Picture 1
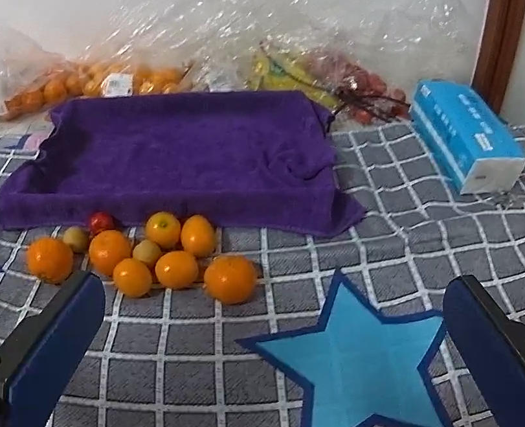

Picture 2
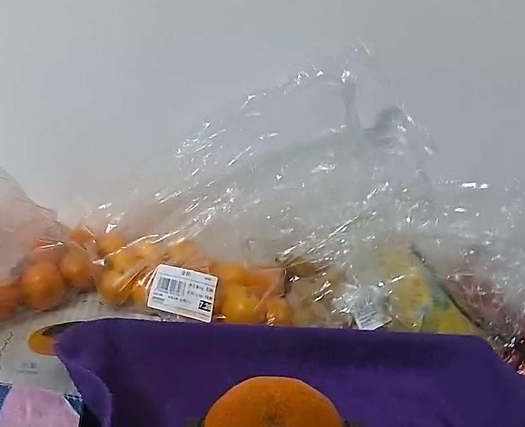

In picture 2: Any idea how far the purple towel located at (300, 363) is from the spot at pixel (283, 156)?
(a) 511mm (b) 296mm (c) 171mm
(c) 171mm
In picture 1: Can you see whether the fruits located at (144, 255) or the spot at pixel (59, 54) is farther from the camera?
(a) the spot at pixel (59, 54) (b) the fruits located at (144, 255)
(a) the spot at pixel (59, 54)
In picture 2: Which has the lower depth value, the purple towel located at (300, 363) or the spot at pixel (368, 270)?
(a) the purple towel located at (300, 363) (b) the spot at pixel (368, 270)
(a) the purple towel located at (300, 363)
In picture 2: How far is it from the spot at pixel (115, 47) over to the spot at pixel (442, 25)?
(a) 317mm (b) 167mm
(a) 317mm
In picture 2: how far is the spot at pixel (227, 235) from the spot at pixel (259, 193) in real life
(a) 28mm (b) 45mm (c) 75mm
(b) 45mm
